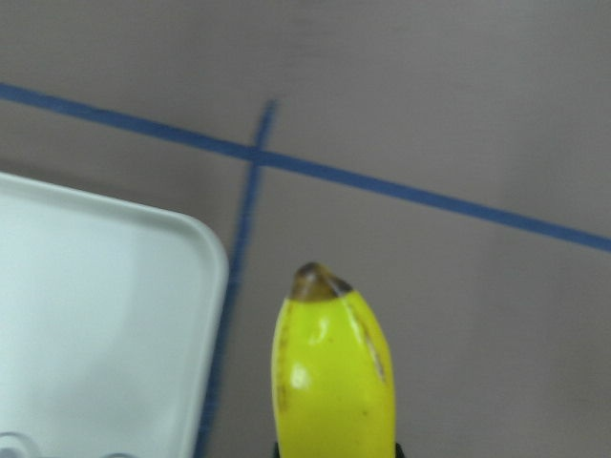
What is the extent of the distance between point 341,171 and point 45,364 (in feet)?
0.753

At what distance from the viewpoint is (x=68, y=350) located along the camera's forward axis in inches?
11.01

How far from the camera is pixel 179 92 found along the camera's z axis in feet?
0.968

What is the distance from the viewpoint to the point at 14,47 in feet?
0.911

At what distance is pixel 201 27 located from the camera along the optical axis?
0.298 meters

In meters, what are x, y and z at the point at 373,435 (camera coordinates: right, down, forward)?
(0.018, 0.053, 0.115)

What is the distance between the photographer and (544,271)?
13.41 inches

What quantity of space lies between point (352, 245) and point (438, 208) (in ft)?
0.232

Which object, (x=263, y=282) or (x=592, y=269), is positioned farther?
(x=592, y=269)

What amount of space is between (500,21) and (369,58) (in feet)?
0.362

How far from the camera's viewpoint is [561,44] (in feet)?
1.135

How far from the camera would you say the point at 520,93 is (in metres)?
0.339

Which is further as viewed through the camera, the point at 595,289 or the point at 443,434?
the point at 595,289

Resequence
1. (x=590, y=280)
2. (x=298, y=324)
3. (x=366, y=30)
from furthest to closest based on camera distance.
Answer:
(x=590, y=280) > (x=366, y=30) > (x=298, y=324)

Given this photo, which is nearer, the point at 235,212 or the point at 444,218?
the point at 235,212

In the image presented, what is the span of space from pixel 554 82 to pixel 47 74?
1.191 feet

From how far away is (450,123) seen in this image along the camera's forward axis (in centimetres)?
32.8

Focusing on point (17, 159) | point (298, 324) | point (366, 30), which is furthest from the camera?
point (366, 30)

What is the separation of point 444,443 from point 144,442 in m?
0.210

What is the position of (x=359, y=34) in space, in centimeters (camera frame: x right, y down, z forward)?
(3.8, -14.1, 31.7)

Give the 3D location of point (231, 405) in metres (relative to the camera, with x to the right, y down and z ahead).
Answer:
(-0.050, 0.117, 0.299)

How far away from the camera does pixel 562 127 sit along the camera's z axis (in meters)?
0.345

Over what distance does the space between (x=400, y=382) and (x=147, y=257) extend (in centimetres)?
19.6
